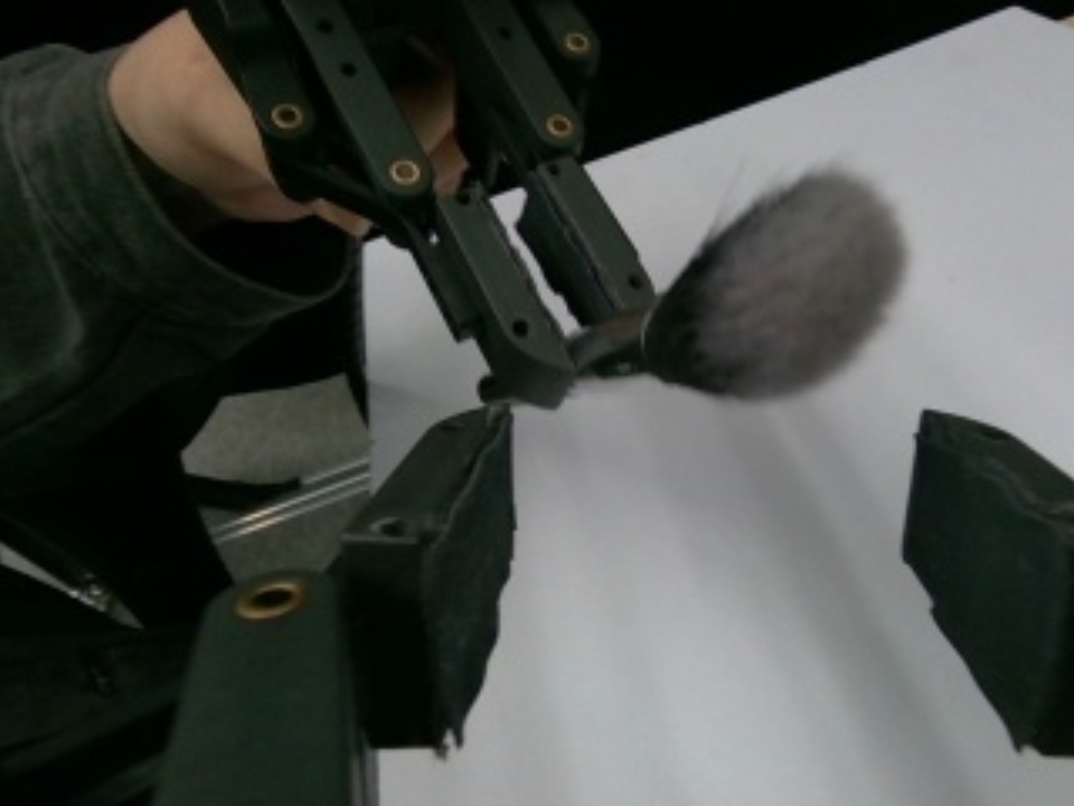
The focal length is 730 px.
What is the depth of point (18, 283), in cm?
22.4
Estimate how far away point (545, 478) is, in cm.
32.3
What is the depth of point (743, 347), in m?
0.082
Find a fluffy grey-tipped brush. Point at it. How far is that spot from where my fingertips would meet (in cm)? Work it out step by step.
Where the fingertips would meet: pixel (698, 445), depth ~ 11.2 cm
Fluffy grey-tipped brush: pixel (766, 314), depth ~ 8.0 cm
Forward = object depth - fingertip depth = 8.0 - 11.2 = -3.2 cm
Right of the fingertips ~ 0.5 cm
Down from the fingertips ~ -1.6 cm
Total distance = sqrt(forward**2 + right**2 + down**2) = sqrt((-3.2)**2 + 0.5**2 + (-1.6)**2) = 3.6 cm
